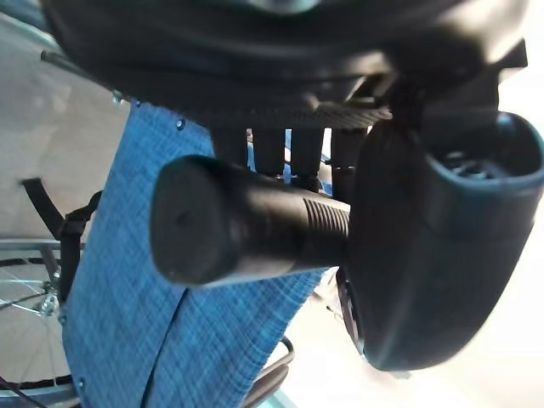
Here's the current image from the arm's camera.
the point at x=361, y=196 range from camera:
76 mm
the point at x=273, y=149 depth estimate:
133 mm
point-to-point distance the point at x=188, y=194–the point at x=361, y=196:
50 mm
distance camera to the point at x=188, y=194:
72 mm
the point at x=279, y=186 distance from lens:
85 mm
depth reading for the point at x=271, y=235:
73 mm
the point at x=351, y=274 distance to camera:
87 mm
